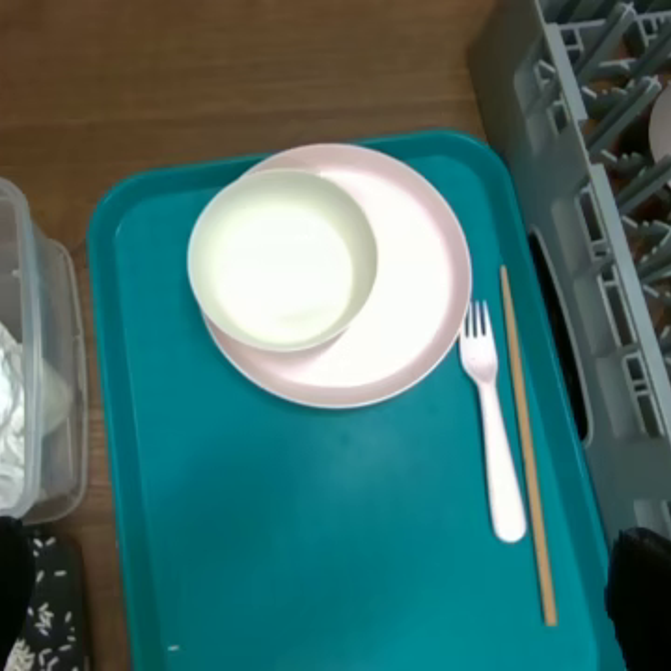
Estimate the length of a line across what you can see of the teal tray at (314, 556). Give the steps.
Actual size ≈ 30.2 cm
Opposite edges: (108, 447), (565, 395)
Size in the image = √((565 − 108)² + (447 − 395)²) = 460 px
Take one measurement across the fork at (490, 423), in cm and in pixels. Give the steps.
Actual size ≈ 15.7 cm
Opposite edges: (470, 307), (510, 540)
Size in the image = √((510 − 470)² + (540 − 307)²) = 236 px
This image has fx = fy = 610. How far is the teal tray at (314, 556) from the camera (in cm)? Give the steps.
Distance from the camera = focal length × actual size ÷ size in the image = 610 × 30.2 ÷ 460 = 40.0 cm
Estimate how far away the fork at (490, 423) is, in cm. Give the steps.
Distance from the camera = focal length × actual size ÷ size in the image = 610 × 15.7 ÷ 236 = 40.6 cm
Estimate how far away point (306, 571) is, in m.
0.387
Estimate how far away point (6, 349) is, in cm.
35.7
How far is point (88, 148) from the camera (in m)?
0.443
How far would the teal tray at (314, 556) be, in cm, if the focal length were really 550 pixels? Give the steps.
Distance from the camera = focal length × actual size ÷ size in the image = 550 × 30.2 ÷ 460 = 36.1 cm
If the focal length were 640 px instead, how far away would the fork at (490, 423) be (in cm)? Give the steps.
Distance from the camera = focal length × actual size ÷ size in the image = 640 × 15.7 ÷ 236 = 42.6 cm
